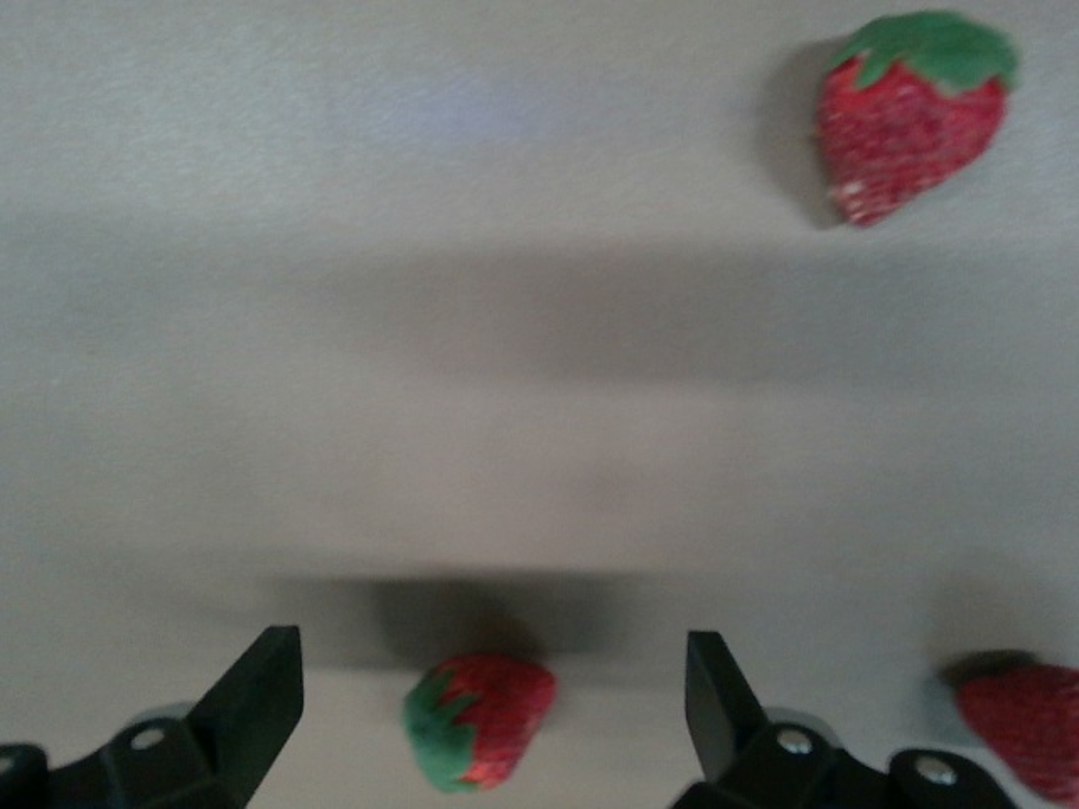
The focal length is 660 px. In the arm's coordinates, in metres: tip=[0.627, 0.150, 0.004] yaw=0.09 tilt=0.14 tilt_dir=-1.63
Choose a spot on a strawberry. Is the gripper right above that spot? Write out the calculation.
Strawberry: pixel (912, 105)
Going straight down, the gripper lands at: (503, 620)
Gap right in the image ≈ 0.077 m
Gap up in the image ≈ 0.121 m
Image right, in the arm's axes = (cos(yaw), sin(yaw)) = (cos(0.09), sin(0.09)) = (0.996, 0.090)
Image up, in the arm's axes = (-sin(yaw), cos(yaw)) = (-0.090, 0.996)
Move = gap right × image right + gap up × image up = 0.077 × (0.996, 0.090) + 0.121 × (-0.090, 0.996) = (0.066, 0.127) m
New position = tip + move = (0.627, 0.150) + (0.066, 0.127) = (0.693, 0.277) m
Distance to move = √(0.066² + 0.127²) = 0.143 m
Lined up (within 0.02 m)? 0.143 ≥ 0.02, so no
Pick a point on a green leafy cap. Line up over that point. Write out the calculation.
Green leafy cap: pixel (950, 49)
Going straight down, the gripper lands at: (503, 620)
Gap right in the image ≈ 0.083 m
Gap up in the image ≈ 0.129 m
Image right, in the arm's axes = (cos(yaw), sin(yaw)) = (cos(0.09), sin(0.09)) = (0.996, 0.090)
Image up, in the arm's axes = (-sin(yaw), cos(yaw)) = (-0.090, 0.996)
Move = gap right × image right + gap up × image up = 0.083 × (0.996, 0.090) + 0.129 × (-0.090, 0.996) = (0.071, 0.136) m
New position = tip + move = (0.627, 0.150) + (0.071, 0.136) = (0.698, 0.286) m
Distance to move = √(0.071² + 0.136²) = 0.153 m
Lined up to begin with (within 0.02 m)? 0.153 ≥ 0.02, so no
